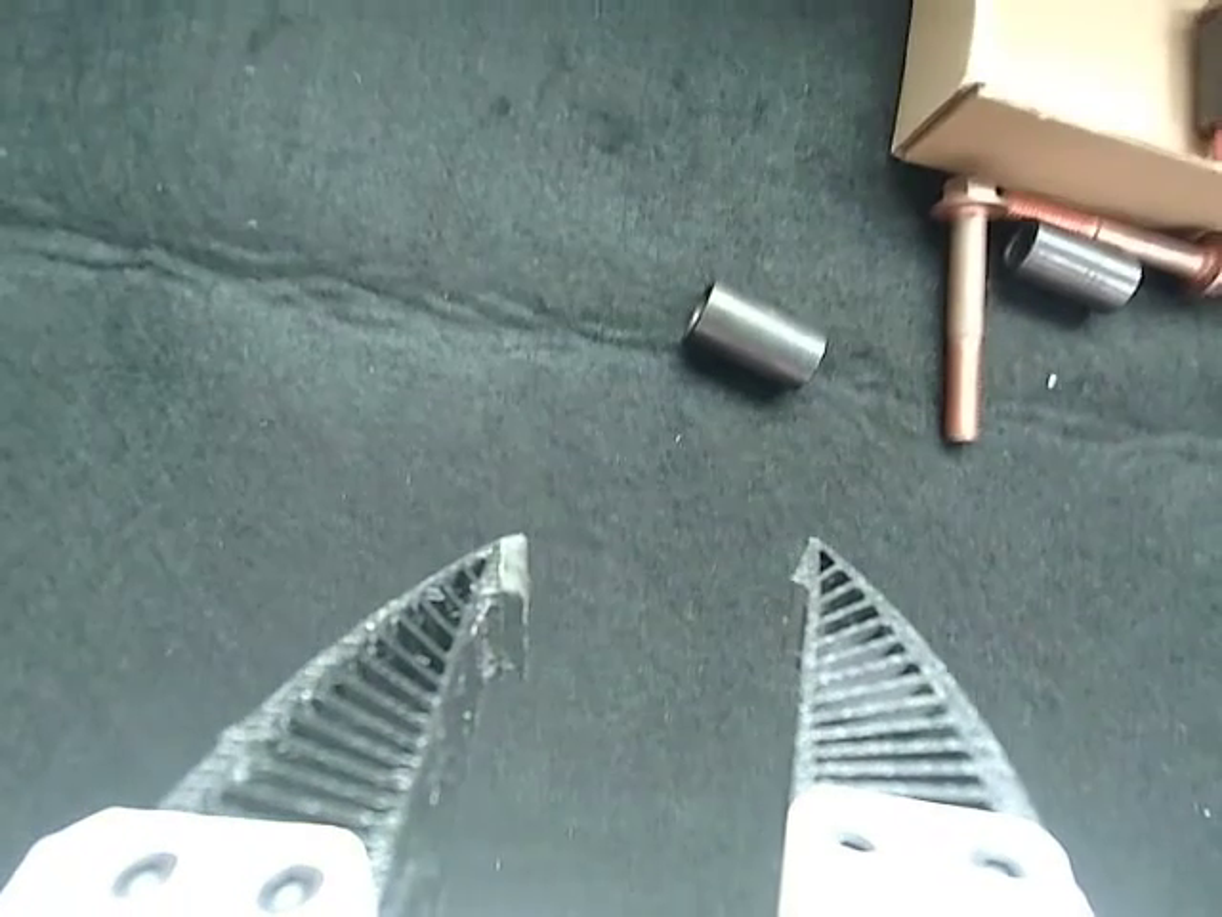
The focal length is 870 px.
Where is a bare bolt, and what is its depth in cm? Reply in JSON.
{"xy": [965, 298], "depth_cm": 24.0}
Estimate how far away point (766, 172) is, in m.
0.242
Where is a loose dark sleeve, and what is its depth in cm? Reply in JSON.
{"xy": [755, 333], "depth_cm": 22.1}
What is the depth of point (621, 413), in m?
0.227
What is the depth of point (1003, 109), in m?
0.216
